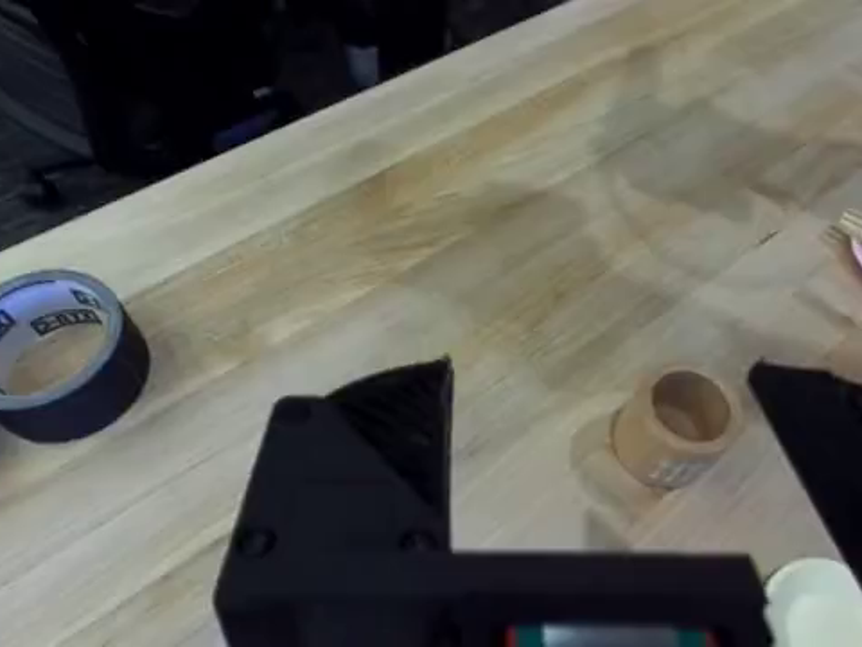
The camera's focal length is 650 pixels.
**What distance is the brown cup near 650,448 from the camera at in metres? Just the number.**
0.364

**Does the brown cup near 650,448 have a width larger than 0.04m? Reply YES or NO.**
YES

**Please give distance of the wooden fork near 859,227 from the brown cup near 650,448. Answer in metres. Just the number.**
0.282

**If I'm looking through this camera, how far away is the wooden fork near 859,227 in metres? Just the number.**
0.501

